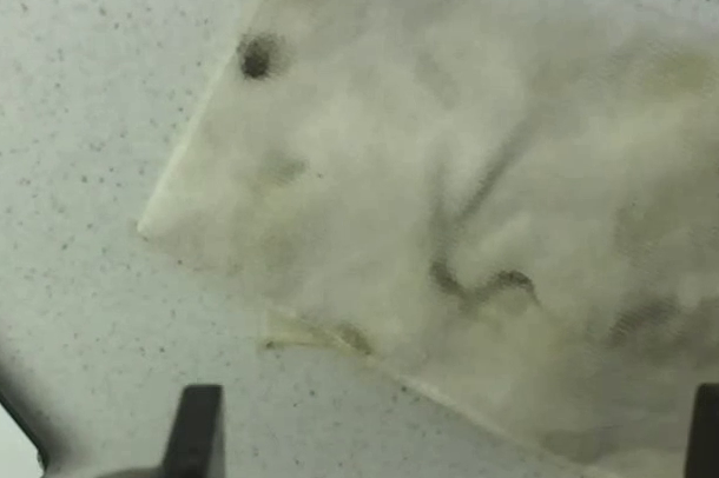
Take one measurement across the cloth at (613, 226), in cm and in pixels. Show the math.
Physical size ≈ 16.5 cm
Edges: (534, 444), (686, 26)
Size in the image = sqrt((686 - 534)^2 + (444 - 26)^2) = 445 px
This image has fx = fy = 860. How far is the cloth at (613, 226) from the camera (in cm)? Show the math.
Distance = focal length * physical size / size in the image = 860 * 16.5 / 445 = 31.9 cm
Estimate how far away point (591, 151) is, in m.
0.299
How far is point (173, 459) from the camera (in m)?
0.127
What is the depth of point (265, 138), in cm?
30.7
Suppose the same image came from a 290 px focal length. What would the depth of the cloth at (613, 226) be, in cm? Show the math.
Distance = focal length * physical size / size in the image = 290 * 16.5 / 445 = 10.8 cm
